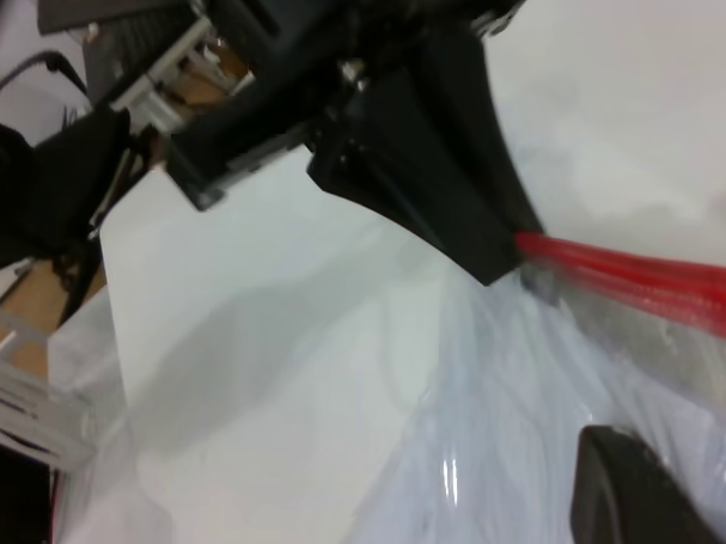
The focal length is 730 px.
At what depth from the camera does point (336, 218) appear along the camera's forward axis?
1.780 feet

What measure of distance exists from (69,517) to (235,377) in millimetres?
177

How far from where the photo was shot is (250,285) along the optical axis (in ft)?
1.855

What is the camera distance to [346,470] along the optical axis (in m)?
0.412

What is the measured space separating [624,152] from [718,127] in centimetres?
4.8

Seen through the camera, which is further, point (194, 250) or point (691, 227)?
point (194, 250)

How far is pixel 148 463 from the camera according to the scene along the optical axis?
53.3cm

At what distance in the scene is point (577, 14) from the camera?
1.618 ft

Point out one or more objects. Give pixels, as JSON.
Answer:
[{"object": "red zipper", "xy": [650, 281]}]

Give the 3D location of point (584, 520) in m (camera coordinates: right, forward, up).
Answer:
(0.036, 0.121, -0.041)

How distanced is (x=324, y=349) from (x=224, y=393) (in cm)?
9.4

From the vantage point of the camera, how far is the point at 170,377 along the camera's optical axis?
22.42 inches

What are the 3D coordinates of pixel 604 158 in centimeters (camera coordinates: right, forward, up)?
(13.6, 41.4, 6.4)

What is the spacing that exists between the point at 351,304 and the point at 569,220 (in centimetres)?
15.3

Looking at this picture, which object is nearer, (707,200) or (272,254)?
(707,200)

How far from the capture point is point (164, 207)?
2.374 ft

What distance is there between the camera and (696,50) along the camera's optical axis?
0.414 meters

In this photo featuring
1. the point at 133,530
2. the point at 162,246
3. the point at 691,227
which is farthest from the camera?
the point at 162,246
